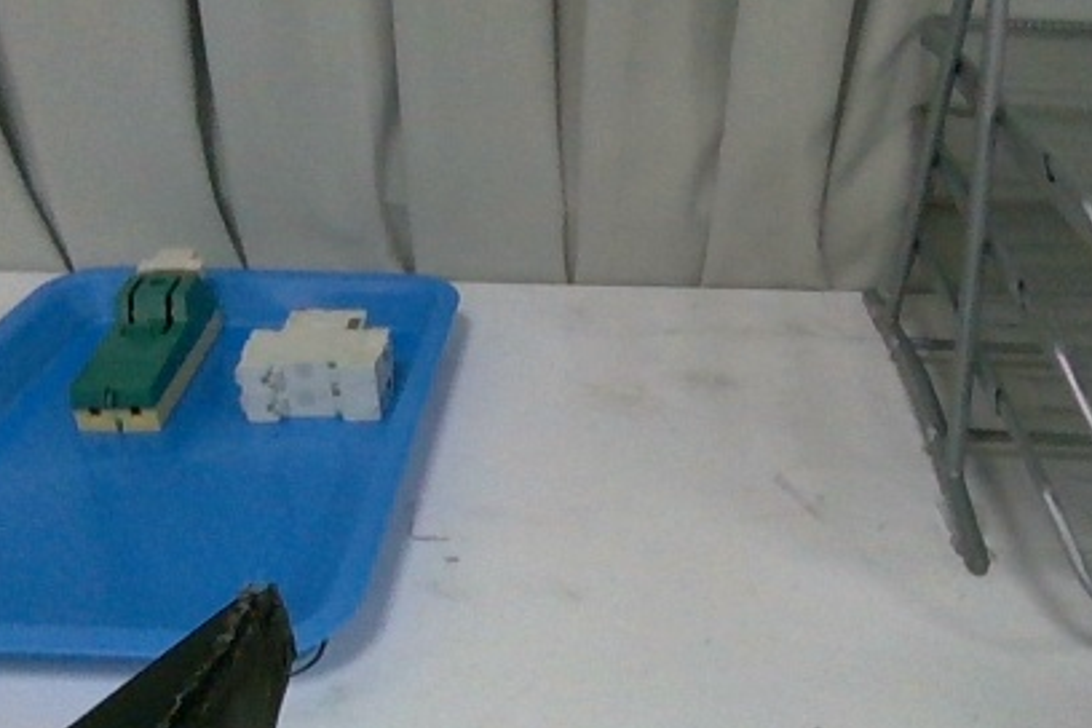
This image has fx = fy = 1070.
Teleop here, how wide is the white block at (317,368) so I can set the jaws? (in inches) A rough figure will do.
3 inches

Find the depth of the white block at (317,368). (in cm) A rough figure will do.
57 centimetres

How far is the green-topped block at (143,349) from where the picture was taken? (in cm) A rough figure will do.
59 centimetres

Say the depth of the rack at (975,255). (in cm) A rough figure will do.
49 centimetres

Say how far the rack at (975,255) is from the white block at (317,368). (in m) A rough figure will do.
0.34 metres

